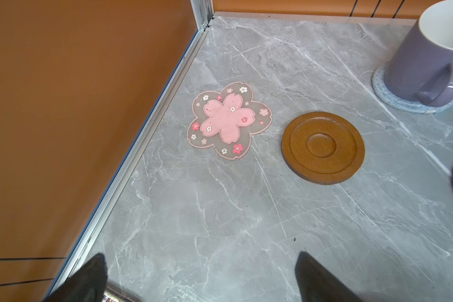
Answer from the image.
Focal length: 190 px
Give the lateral move that would center the gripper on the pink flower coaster at x=227, y=119. No need to be exact.
Answer: Right by 53mm
tell me up or down in the wrist image to point at the grey-blue knitted coaster at x=387, y=95
Answer: Up
Tell me whether the grey-blue knitted coaster at x=387, y=95 is left or right of the end effector.
Answer: Right
